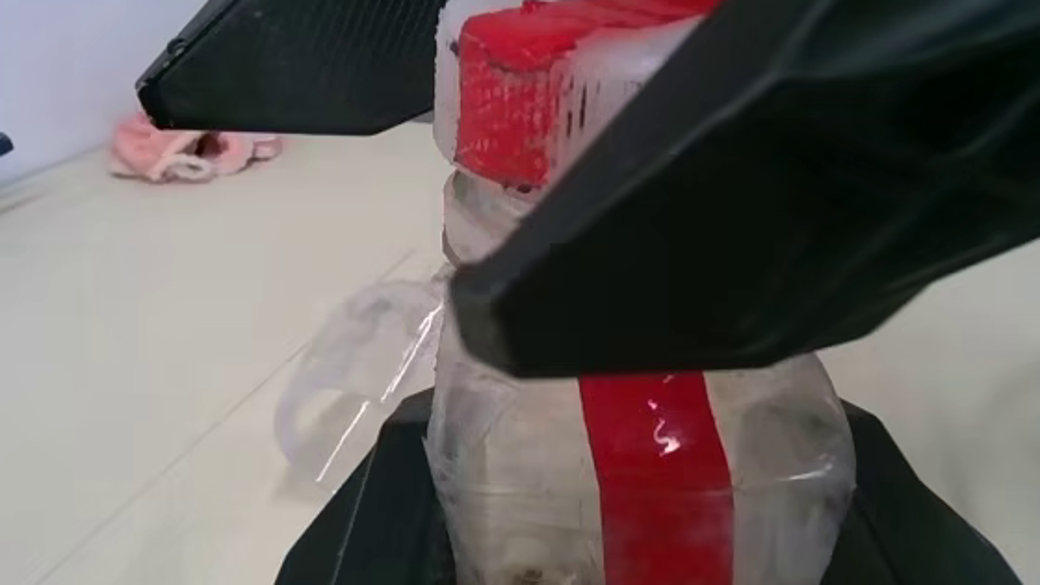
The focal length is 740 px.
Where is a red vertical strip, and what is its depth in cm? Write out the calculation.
Location: (667, 504)
Edge pixels: (606, 581), (732, 570)
Size in pixels = sqrt((732 - 606)**2 + (581 - 570)**2) = 126 px
True size ~ 1.1 cm
Depth = focal length * true size / size in pixels = 740 * 1.1 / 126 = 6.5 cm
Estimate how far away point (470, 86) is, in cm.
6.3
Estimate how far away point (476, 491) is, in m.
0.065
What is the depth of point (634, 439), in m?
0.061
